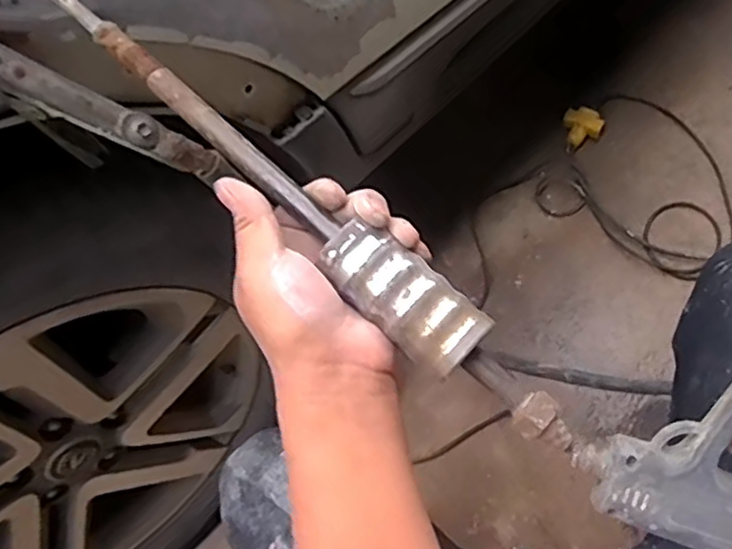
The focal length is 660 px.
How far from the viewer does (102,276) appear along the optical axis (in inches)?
27.30

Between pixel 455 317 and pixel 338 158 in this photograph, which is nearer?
pixel 455 317

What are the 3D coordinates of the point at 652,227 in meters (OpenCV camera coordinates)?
(0.545, -0.091, 1.167)

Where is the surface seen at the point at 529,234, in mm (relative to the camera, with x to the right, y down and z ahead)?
(315, -77, 1223)

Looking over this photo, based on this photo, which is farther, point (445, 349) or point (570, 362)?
point (570, 362)

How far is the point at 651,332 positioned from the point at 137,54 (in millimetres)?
930

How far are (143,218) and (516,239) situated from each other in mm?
726

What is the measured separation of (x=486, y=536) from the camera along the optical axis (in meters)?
0.988

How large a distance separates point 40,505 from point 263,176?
580 millimetres

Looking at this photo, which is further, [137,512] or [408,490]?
[137,512]

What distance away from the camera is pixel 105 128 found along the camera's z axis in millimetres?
516

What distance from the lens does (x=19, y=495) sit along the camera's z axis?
0.793 meters

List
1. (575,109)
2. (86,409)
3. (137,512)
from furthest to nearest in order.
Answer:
(575,109) > (137,512) > (86,409)

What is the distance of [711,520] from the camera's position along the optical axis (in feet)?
1.074

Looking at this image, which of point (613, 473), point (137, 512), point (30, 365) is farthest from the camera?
point (137, 512)

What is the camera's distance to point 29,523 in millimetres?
811

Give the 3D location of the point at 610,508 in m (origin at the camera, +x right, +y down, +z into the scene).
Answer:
(0.137, 0.132, 0.346)

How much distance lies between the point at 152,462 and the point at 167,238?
1.175 ft

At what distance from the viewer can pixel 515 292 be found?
1.171m

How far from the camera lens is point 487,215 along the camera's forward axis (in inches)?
50.39

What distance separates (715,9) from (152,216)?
4.235 ft

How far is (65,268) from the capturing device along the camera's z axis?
67.0cm

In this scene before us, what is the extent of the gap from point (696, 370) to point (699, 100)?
0.891m
